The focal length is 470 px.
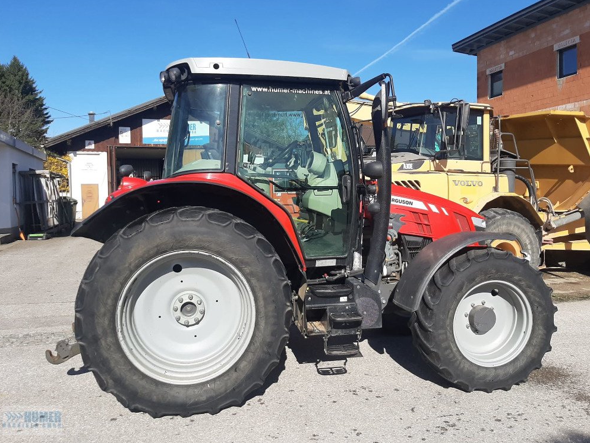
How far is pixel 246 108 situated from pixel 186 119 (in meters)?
0.46

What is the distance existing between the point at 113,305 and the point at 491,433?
2.45 metres

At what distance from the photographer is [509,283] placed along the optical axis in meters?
3.54

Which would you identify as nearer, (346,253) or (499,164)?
(346,253)

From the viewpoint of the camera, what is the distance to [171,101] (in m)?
3.83

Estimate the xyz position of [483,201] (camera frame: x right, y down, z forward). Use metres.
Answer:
(2.80, -0.30, 7.00)

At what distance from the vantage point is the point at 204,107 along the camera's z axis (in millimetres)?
3422

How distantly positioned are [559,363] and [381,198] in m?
2.20

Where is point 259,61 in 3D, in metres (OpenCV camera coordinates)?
(-0.25, -1.13, 3.33)

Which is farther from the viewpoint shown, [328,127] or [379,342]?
[379,342]

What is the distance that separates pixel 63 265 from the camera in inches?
383

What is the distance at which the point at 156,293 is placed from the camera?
3.19 m

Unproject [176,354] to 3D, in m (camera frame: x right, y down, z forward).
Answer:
(-0.79, 0.89, 3.20)

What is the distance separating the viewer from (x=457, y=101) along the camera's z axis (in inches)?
268

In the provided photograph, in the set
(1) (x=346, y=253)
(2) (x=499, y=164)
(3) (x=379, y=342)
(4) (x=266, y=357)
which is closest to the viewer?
(4) (x=266, y=357)

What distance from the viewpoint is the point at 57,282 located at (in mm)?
8027

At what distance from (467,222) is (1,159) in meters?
14.1

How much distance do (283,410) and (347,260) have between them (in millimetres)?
1173

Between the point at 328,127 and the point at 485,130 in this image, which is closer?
the point at 328,127

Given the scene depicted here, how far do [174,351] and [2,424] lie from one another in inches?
44.6

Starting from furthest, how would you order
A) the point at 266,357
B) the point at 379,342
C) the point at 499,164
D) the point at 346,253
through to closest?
the point at 499,164 > the point at 379,342 > the point at 346,253 > the point at 266,357

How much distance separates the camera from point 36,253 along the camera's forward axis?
450 inches

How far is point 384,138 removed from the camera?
3435 millimetres
